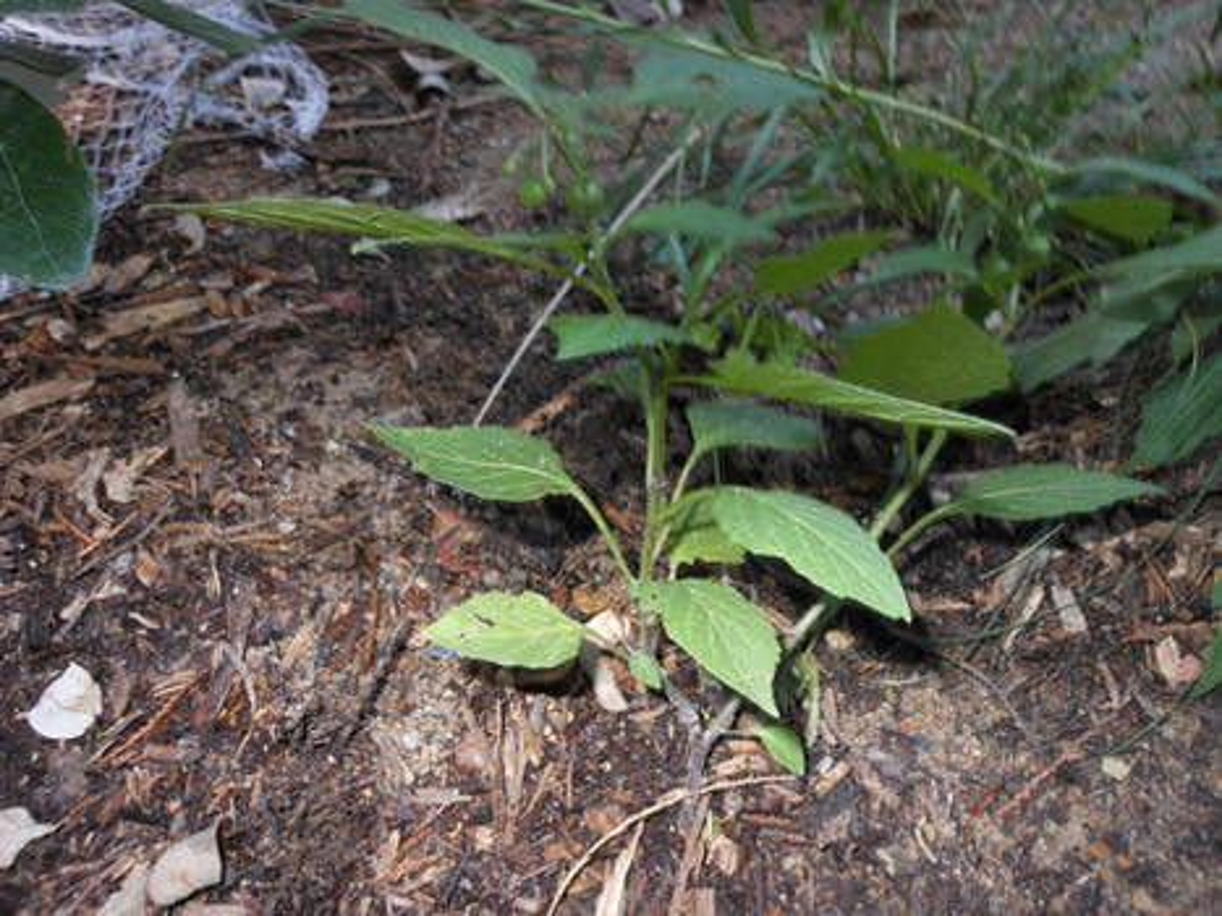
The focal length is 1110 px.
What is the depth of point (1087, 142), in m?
0.434
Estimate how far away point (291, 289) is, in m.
0.358
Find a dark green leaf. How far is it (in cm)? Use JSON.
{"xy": [841, 396], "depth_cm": 25.0}
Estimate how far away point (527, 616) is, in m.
0.275
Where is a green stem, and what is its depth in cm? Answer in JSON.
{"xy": [655, 464], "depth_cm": 30.8}
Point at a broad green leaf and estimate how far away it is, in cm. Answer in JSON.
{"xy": [367, 223], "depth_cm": 24.7}
